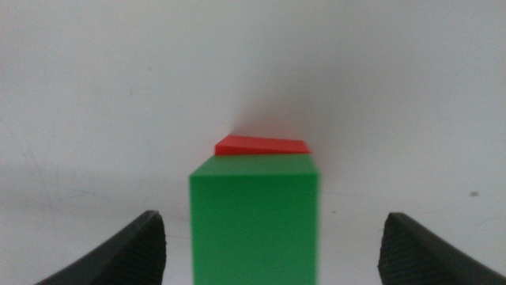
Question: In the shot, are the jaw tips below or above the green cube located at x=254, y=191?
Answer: Below.

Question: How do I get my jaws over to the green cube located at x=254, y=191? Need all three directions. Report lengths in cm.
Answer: 0.5 cm left, 0.9 cm up, 1.9 cm forward.

